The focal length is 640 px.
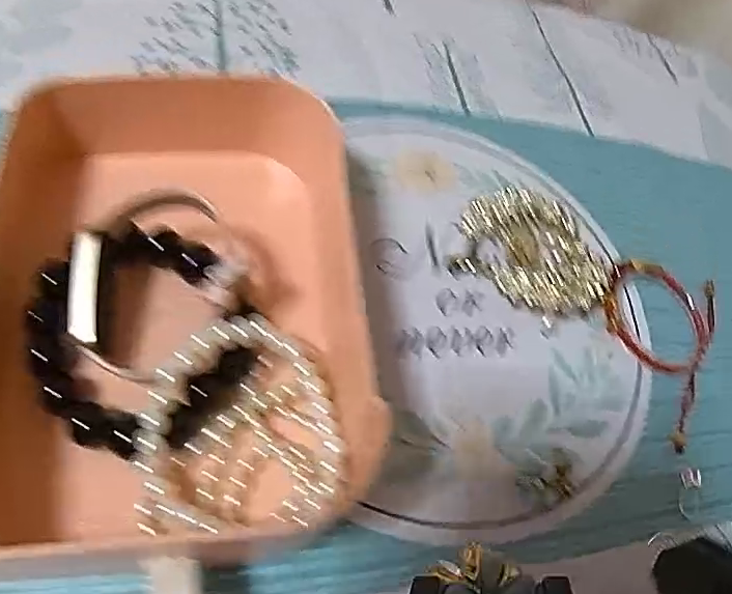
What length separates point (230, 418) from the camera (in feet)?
0.697

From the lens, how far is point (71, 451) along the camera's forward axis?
199 millimetres

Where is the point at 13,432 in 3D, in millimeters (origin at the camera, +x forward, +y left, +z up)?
(189, 121, -38)

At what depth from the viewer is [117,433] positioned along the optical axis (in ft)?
0.633

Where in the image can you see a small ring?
(691, 482)

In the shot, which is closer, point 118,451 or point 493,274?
point 118,451

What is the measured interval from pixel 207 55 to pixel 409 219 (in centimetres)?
14.4

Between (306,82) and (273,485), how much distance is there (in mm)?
207

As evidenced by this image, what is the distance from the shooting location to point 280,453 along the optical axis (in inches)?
8.31

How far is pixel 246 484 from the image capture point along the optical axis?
20.6 cm

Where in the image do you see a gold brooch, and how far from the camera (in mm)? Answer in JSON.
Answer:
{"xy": [535, 254], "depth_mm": 290}

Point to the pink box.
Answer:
(151, 534)

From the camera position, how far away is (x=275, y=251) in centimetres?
25.9

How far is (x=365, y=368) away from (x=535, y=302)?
11.7 cm

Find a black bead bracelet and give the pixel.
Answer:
(89, 358)

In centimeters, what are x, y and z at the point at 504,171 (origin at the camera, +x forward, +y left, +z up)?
(32.0, -6.8, 6.6)

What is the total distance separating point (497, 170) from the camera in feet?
1.046

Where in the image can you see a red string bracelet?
(665,327)

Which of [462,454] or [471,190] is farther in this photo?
[471,190]

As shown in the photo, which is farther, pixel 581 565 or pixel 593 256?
pixel 593 256

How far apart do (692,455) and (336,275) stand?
180 millimetres

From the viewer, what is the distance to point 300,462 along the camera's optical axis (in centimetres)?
20.9
